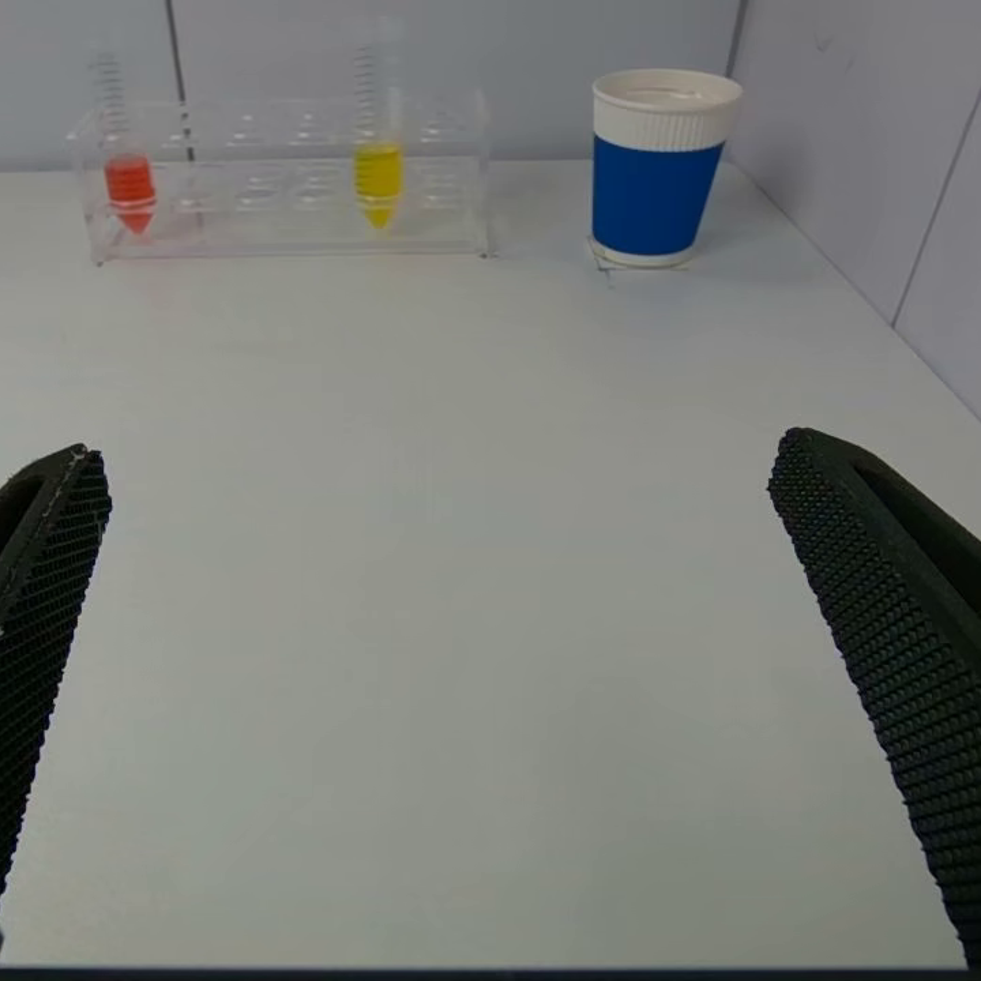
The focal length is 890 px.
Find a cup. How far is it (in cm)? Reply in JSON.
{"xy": [665, 106], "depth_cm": 44.2}
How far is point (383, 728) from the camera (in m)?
0.262
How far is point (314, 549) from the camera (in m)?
0.326
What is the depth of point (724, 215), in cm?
56.6
